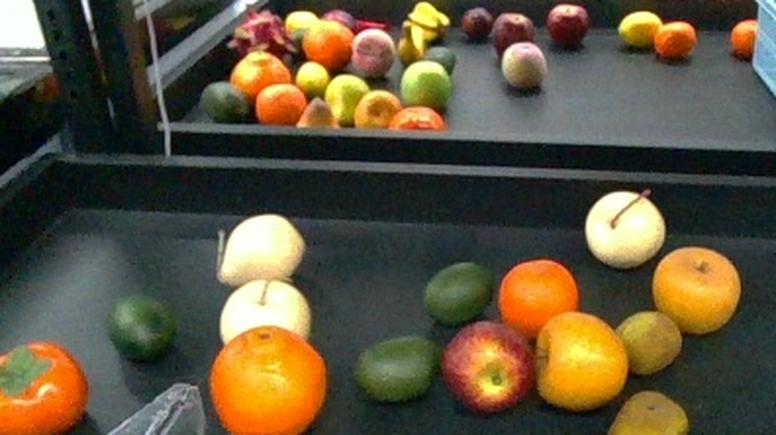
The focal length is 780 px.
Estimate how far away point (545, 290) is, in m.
0.74
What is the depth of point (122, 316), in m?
0.72
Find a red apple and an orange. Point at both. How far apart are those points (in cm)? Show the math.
Red apple: at (488, 359), depth ≈ 66.2 cm
Orange: at (269, 379), depth ≈ 62.1 cm
Gap in the image plane ≈ 17.6 cm
Depth gap = 66.2 - 62.1 = 4.1 cm
Distance = √(gap in the image plane² + depth gap²) = √(17.6² + 4.1²) = 18.1 cm
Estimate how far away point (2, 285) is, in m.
0.86
